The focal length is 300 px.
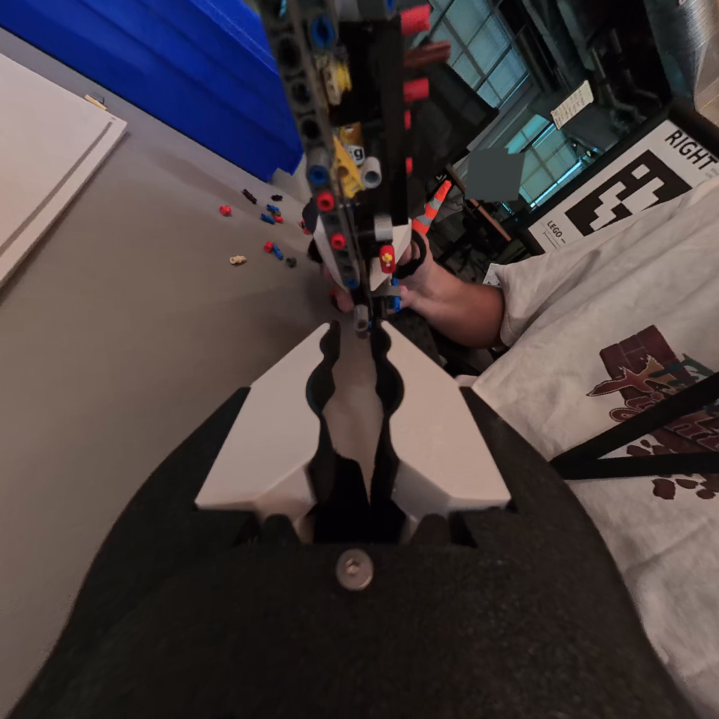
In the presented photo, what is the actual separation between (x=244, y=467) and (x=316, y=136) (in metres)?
0.092

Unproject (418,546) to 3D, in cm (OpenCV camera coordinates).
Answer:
(1.0, 3.3, 5.3)

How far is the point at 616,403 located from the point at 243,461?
0.323 m

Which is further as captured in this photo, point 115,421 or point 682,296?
point 682,296

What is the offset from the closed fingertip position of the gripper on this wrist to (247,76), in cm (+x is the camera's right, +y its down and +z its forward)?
(-10.5, -25.0, 12.9)

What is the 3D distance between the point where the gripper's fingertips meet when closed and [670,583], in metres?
0.274

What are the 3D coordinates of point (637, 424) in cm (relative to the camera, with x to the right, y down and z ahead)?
(22.6, 5.3, 24.5)

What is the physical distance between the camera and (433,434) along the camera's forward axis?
0.079 metres

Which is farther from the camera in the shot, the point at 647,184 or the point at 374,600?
the point at 647,184

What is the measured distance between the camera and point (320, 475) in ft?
0.236

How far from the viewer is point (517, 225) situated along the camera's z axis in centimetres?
71.4

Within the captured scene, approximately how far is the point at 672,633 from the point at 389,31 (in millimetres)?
357

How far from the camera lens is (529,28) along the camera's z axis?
4.848 metres

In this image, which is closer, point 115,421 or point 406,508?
point 406,508

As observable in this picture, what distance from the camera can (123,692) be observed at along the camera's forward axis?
0.038 metres

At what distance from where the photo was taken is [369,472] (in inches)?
8.75

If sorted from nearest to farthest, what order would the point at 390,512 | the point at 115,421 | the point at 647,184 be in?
the point at 115,421 < the point at 390,512 < the point at 647,184

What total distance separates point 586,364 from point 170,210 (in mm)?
396

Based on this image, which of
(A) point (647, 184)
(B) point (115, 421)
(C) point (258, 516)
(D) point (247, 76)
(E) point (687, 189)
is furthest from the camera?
(A) point (647, 184)

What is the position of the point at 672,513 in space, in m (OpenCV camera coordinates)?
(0.223, 0.110, 0.215)

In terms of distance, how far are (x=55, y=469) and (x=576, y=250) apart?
0.501 meters

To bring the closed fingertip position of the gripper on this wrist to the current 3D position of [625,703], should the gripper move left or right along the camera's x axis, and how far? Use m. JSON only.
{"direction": "right", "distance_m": 0.033}

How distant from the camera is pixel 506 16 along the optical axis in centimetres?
491.7

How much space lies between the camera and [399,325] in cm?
34.2

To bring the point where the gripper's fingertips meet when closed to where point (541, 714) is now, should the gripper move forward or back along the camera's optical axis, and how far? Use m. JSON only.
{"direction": "back", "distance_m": 0.116}

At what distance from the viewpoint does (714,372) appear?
0.230 metres

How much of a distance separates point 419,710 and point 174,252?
26.3 centimetres
